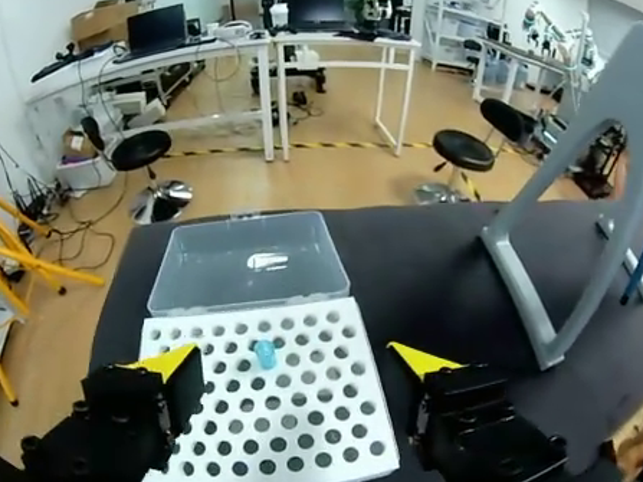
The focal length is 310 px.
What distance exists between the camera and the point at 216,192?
1.56 metres

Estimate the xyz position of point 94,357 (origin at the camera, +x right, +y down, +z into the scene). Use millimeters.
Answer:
(-189, 101, 192)

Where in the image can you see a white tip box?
[291, 445]

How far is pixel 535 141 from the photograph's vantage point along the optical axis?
7.211 ft

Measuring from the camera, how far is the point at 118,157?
3.830ft

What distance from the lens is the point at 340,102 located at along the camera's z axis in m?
2.45

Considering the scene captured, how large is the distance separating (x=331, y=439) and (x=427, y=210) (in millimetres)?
275

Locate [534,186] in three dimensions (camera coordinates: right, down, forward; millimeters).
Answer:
(193, -47, 224)

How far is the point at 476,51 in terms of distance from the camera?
10.525 ft

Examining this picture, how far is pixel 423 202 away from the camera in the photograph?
1.51 m

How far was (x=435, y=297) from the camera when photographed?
0.854ft

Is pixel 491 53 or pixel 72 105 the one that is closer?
pixel 72 105

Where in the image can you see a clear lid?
(248, 259)

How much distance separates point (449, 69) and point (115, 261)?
4.64m

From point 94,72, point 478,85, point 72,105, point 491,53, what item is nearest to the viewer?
point 94,72

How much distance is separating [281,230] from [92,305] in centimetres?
123.9

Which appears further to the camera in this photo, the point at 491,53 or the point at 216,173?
the point at 491,53

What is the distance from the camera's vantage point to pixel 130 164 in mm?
1155

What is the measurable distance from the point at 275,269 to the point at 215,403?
0.13 meters
